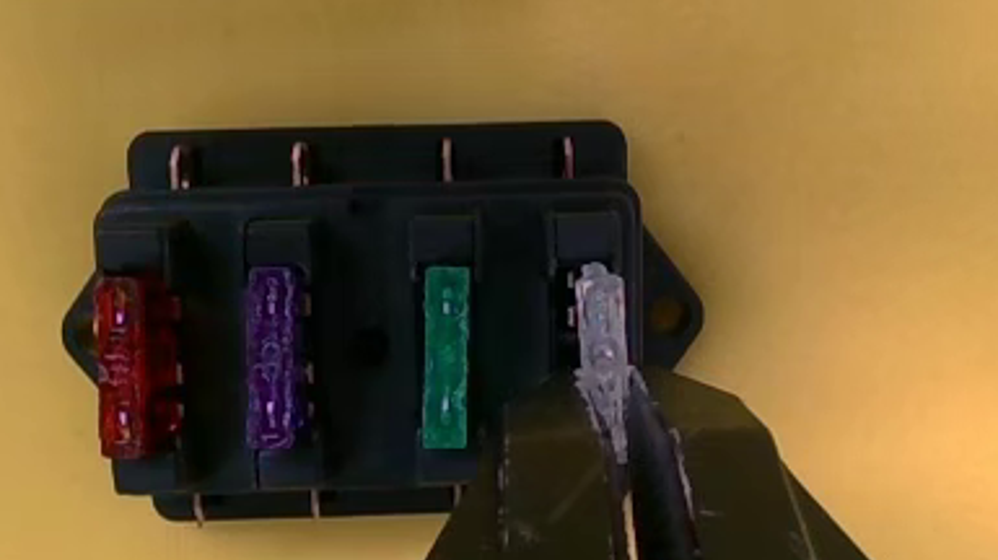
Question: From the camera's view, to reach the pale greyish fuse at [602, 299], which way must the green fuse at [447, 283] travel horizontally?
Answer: right

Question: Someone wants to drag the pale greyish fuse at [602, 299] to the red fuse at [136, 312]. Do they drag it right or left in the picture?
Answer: left

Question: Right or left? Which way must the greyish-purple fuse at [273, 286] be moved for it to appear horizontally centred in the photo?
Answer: right

